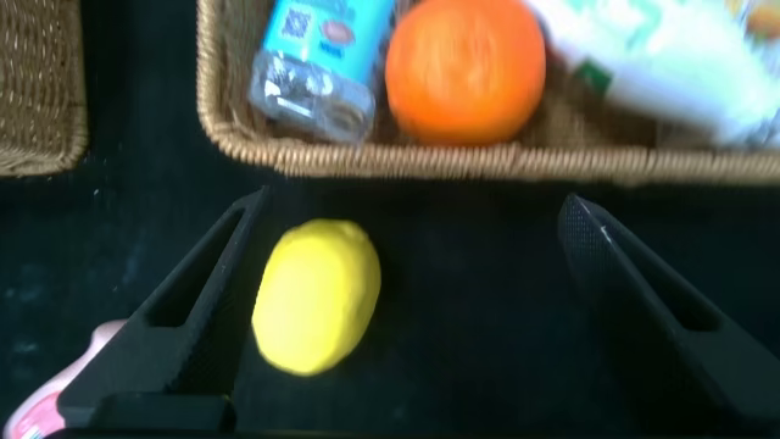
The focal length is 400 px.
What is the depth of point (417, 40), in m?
0.157
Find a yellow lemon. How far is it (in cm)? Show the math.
Pixel: (318, 293)
Edges: (294, 373), (340, 220)
Size in pixels = √((340 - 294)² + (373 - 220)²) = 160 px
Actual size ≈ 7.7 cm
Depth = focal length · actual size / size in pixels = 400 · 7.7 / 160 = 19.2 cm
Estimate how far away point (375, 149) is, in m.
0.163
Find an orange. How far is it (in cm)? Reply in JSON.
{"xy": [464, 73], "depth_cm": 15.5}
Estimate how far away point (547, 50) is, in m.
0.187
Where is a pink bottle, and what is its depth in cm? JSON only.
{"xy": [37, 420], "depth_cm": 21.5}
